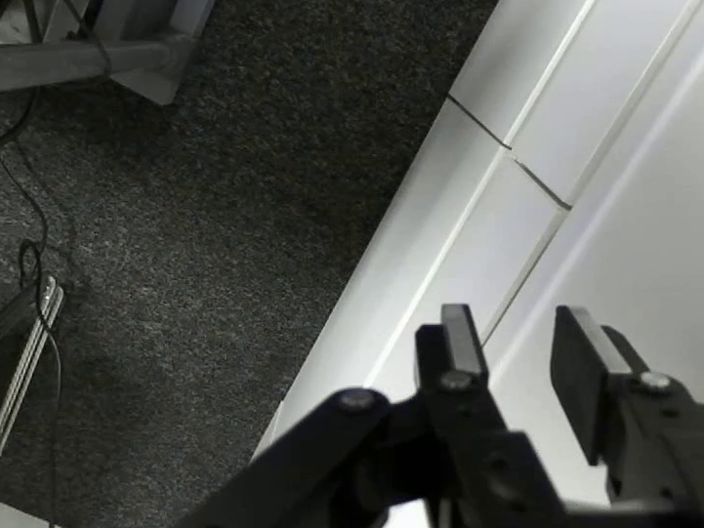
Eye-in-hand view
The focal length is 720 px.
Query: Work out how far the surface at x=106, y=322 is from the camera's viewpoint.
Result: 4.4 ft
Query: The surface at x=106, y=322 to the surface at x=147, y=452, how far?
Result: 0.9 ft
Query: I want to know how far the surface at x=500, y=375 is from the camera.
Result: 1.1 ft
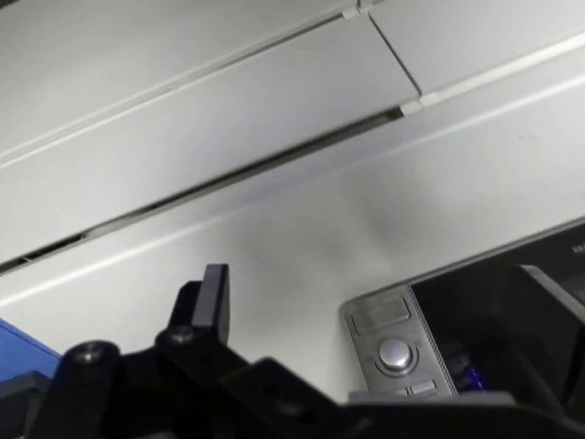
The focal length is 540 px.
Query: Work out how far the surface at x=159, y=243 is from the camera's viewpoint.
Result: 1.5 ft
Query: The surface at x=39, y=351 to the surface at x=179, y=100, how far?
Result: 1.0 ft
Query: I want to know how far the surface at x=367, y=221 is from the camera.
Result: 1.6 ft
